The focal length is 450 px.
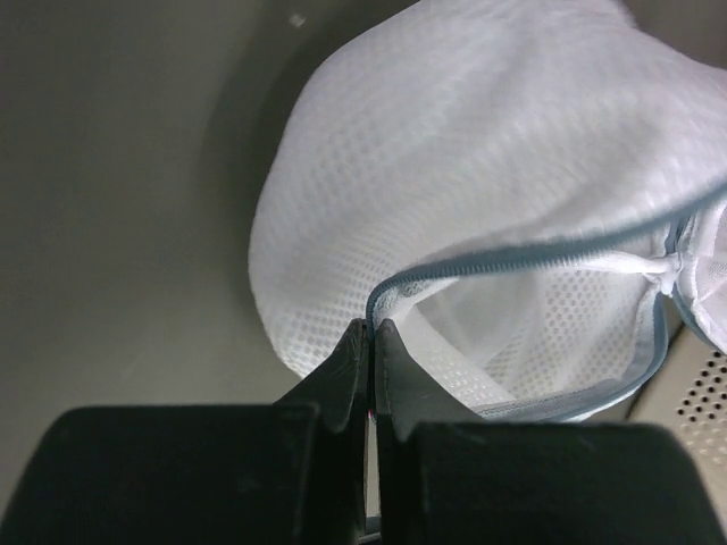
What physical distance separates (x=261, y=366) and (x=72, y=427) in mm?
150

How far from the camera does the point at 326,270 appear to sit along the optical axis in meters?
0.15

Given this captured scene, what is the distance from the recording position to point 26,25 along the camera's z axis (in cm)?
10.5

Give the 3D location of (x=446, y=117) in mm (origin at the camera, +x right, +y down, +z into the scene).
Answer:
(26, -51, 146)

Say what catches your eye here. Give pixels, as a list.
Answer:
- blue-teal zipper band (511, 259)

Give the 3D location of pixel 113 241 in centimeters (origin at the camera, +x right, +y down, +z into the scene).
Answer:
(-7.7, -1.0, 13.3)

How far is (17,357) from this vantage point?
0.13m

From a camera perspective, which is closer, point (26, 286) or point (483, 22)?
point (26, 286)

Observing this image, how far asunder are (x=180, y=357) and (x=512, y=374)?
0.438 ft

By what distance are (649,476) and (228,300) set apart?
0.487ft

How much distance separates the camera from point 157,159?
131 millimetres

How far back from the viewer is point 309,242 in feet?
0.49

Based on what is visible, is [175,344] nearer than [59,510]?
No

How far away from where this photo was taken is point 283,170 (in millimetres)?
147

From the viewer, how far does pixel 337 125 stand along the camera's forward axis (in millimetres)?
141

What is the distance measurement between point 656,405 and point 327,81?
44.1 centimetres

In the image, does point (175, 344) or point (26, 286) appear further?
point (175, 344)

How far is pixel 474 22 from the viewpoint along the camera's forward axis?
148 mm
